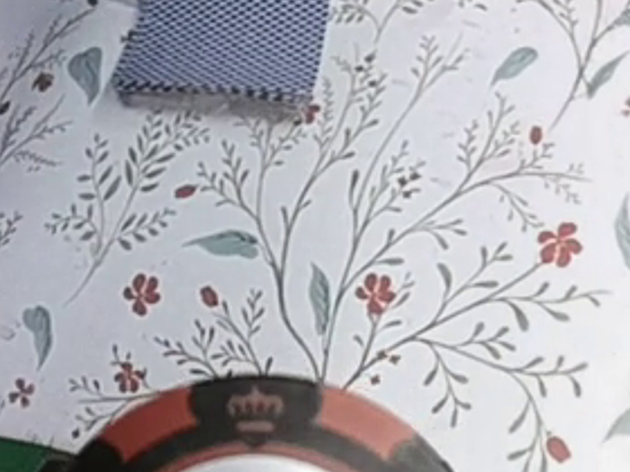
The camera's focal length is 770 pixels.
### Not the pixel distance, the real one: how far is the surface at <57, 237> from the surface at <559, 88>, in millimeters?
Approx. 228mm

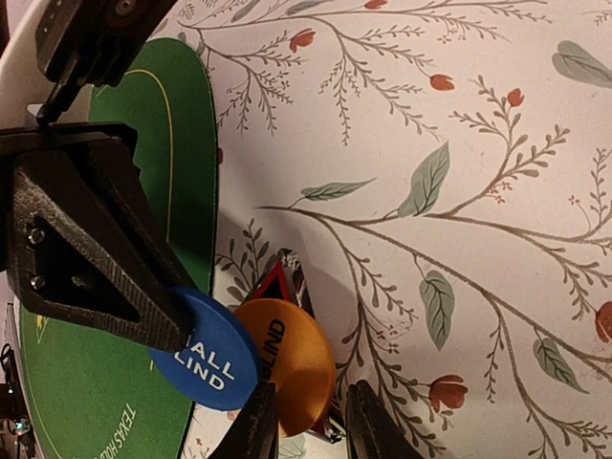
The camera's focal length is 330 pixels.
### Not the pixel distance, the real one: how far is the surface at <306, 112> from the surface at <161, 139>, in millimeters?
Approx. 112mm

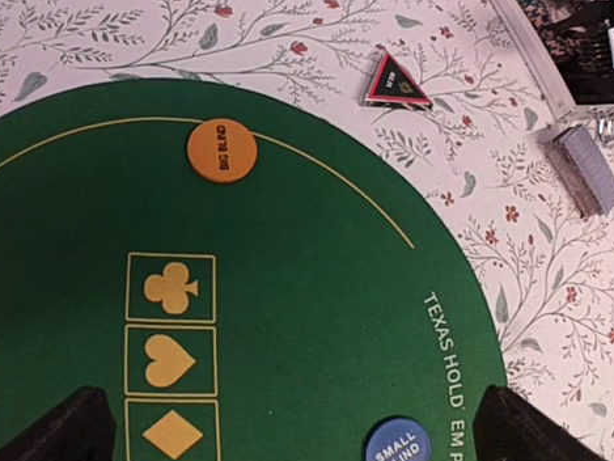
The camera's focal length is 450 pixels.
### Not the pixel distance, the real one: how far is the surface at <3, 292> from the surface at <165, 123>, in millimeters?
Approx. 161mm

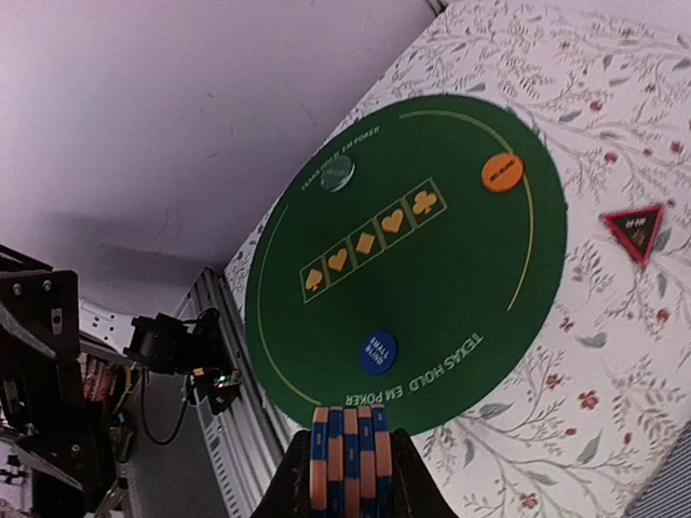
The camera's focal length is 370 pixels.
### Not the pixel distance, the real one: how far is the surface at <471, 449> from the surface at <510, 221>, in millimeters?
Approx. 222mm

